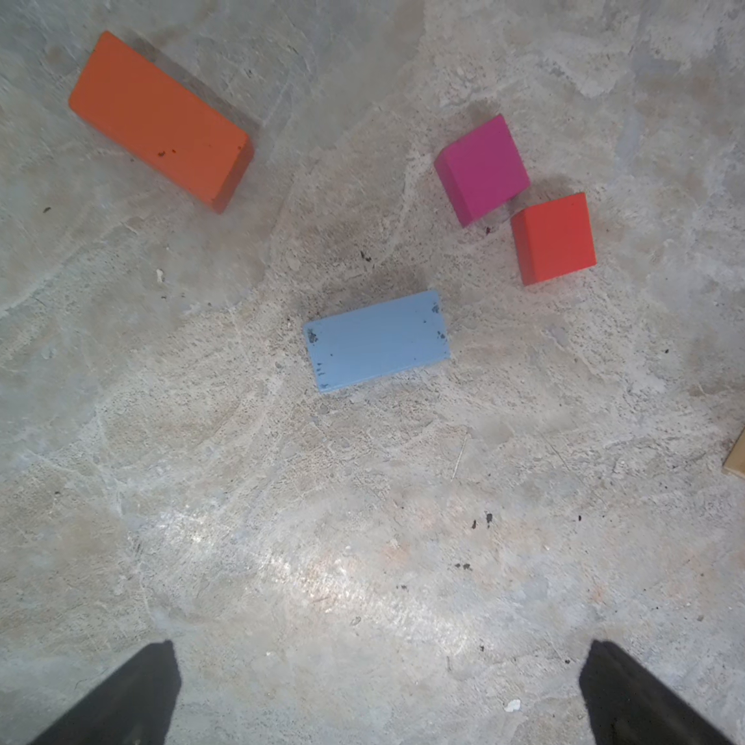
1. Should a planner that only sees the right half of the picture be able to grasp the long orange block at (160, 122)?
No
2. In this frame rotated by 180 degrees, is the long orange block at (160, 122) to the left or right of the magenta block at (484, 169)?
Right
3. In this photo, which edge of the red block at (555, 236) faces toward the blue block at (378, 341): left or right?
Left
4. If a robot misplaced the red block at (555, 236) onto the blue block at (378, 341)'s location, which direction in the image fixes it, right or left?
Right
5. Sweeping right in the camera image, does the gripper travel toward or away from the magenta block at (484, 169)?
Toward
6. Working up from the photo's lower edge, would the magenta block at (484, 169) be met sooner than the blue block at (378, 341)?
No
